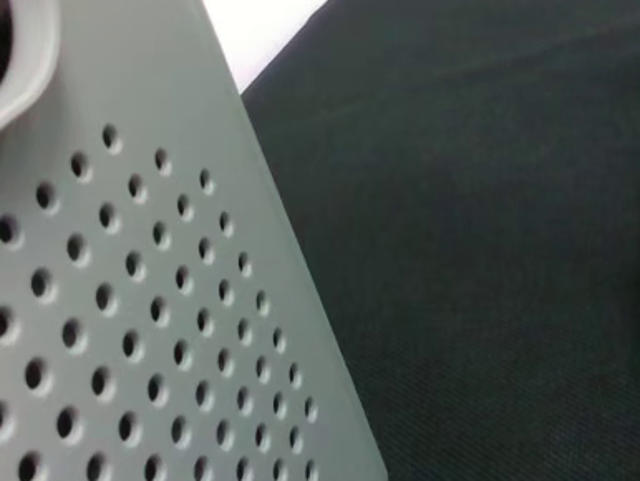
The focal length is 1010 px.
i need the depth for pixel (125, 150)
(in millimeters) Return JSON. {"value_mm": 168}
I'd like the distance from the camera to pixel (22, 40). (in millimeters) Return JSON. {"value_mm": 147}
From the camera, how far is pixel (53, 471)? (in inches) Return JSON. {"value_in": 5.9}
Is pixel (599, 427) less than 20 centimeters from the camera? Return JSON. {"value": false}
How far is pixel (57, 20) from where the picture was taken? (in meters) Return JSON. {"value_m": 0.149}
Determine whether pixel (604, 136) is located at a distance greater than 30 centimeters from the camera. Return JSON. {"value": true}
